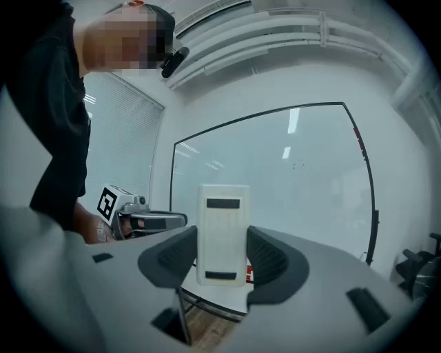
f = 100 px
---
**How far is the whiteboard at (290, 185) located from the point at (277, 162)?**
12.4 cm

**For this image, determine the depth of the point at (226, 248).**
10.1 cm

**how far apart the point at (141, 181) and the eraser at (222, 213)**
114.4 cm

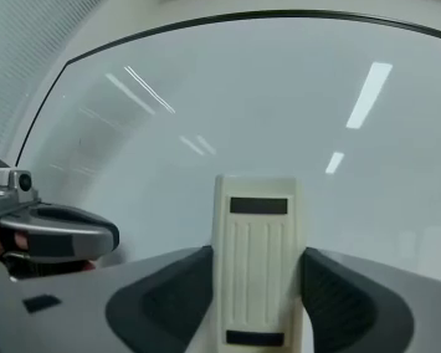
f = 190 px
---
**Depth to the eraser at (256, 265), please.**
9.6 cm

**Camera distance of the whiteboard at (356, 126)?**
15.0 cm

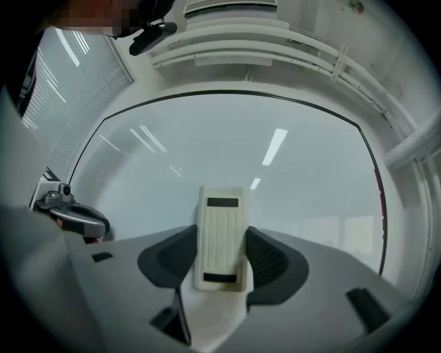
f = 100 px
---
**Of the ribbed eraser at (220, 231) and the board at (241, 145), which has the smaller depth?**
the ribbed eraser

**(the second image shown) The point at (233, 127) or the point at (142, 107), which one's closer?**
the point at (233, 127)

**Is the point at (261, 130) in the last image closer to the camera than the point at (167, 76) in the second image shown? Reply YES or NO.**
YES

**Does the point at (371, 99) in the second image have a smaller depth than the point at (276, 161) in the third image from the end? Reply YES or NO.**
YES

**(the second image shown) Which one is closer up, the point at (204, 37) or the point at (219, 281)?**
the point at (219, 281)

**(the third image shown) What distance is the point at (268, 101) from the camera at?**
21.3 cm

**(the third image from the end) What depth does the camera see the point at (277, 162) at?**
45.8 cm

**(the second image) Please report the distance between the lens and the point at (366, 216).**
13.0 cm

